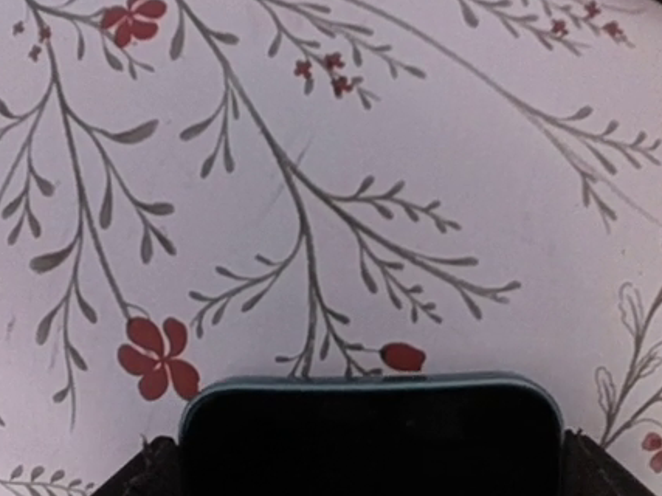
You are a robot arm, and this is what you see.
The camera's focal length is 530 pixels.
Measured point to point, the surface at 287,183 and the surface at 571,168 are 2 in apart.
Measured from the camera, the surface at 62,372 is 4 in away.
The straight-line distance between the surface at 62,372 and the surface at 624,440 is 5 in.
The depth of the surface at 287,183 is 4 in.
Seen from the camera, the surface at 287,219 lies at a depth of 4 in.
